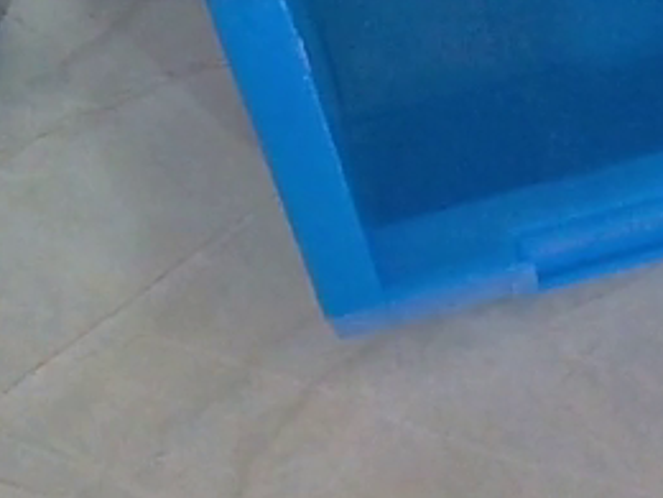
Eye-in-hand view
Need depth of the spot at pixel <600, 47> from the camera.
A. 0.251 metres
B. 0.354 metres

A

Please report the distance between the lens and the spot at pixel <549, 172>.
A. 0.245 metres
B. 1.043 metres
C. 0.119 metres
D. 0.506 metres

A

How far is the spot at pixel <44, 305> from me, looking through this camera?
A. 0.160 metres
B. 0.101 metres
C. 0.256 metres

C

